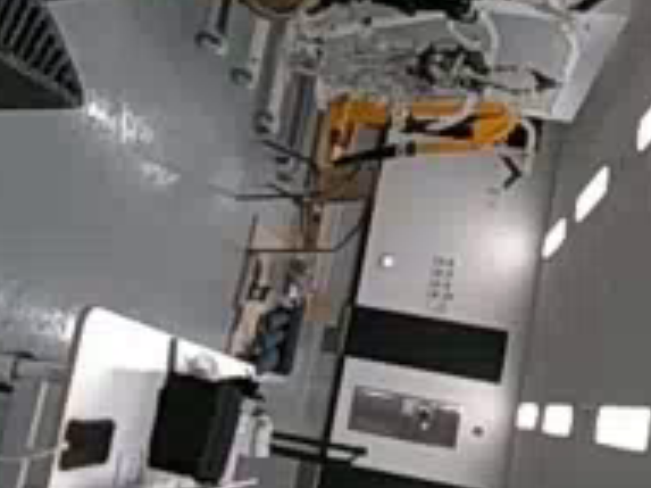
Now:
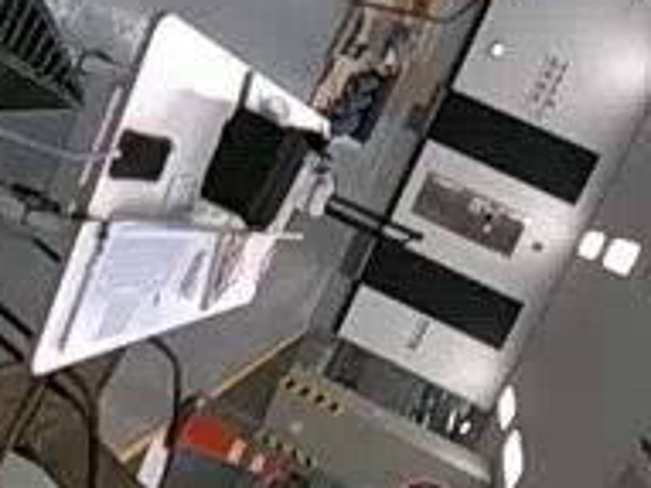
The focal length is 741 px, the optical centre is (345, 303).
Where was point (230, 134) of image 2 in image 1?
[166, 400]
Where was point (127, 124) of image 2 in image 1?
[70, 415]
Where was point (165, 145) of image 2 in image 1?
[107, 425]
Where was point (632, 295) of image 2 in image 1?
[580, 453]
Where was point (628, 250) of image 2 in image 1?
[563, 412]
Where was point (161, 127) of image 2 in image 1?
[101, 410]
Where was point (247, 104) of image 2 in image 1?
[176, 368]
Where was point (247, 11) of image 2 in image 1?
[153, 283]
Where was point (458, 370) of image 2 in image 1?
out of view
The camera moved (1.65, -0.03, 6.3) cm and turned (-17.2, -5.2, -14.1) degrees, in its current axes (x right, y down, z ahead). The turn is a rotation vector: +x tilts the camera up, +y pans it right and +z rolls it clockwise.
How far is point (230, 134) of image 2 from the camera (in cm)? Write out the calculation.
In image 1: (166, 400)
Lens distortion: small
Without the rotation = (166, 400) rotated by (17.2, 5.2, 14.1) degrees = (243, 140)
Parallax in x = 243 - 230 = 13 px
Pixels from centre = 243 - 345 = -102 px
Depth = (focal length * move right - pixels from centre * move ahead) / parallax = (741 * 1.65 - (-102) * 6.3) / 13 = (1222.65 - (-642.6)) / 13 = 1865.25 / 13 = 143.5 cm
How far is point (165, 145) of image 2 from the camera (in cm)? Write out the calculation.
In image 1: (107, 425)
Lens distortion: small
Without the rotation = (107, 425) rotated by (17.2, 5.2, 14.1) degrees = (183, 150)
Parallax in x = 183 - 165 = 18 px
Pixels from centre = 183 - 345 = -162 px
Depth = (focal length * move right - pixels from centre * move ahead) / parallax = (741 * 1.65 - (-162) * 6.3) / 18 = (1222.65 - (-1020.6)) / 18 = 2243.25 / 18 = 124.6 cm
